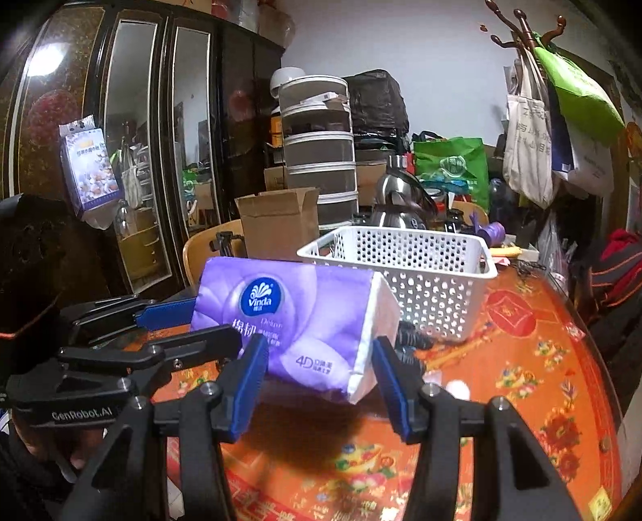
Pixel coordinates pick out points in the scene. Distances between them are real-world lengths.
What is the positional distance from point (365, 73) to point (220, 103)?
0.72 meters

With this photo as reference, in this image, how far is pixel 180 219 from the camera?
927mm

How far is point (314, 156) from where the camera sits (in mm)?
726

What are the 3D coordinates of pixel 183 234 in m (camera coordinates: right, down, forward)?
(-0.585, -0.118, 0.945)

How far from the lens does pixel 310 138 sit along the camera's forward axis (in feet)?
2.28

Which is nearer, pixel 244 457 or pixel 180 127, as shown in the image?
pixel 244 457

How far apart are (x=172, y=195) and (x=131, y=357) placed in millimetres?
999

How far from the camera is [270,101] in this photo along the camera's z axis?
1281 millimetres

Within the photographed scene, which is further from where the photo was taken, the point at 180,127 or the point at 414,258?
the point at 180,127

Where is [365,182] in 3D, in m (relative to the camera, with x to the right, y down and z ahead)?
(0.211, -0.369, 1.129)

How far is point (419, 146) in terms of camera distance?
1114 millimetres

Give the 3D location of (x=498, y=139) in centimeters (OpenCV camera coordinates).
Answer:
(103.7, -72.8, 105.7)

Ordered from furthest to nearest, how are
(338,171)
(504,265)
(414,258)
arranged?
(338,171), (504,265), (414,258)

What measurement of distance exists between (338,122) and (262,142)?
0.74 meters

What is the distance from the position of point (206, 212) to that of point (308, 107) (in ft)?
4.12

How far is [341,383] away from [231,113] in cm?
132.3

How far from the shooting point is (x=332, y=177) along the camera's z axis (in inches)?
29.59

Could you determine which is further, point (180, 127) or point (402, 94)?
point (402, 94)

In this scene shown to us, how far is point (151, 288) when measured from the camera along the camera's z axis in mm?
822

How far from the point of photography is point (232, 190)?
1155 mm

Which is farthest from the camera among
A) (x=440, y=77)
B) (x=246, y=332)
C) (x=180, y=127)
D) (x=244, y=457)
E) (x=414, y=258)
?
(x=440, y=77)

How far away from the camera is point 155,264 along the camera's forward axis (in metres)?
1.09

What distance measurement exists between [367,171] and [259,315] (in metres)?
1.10
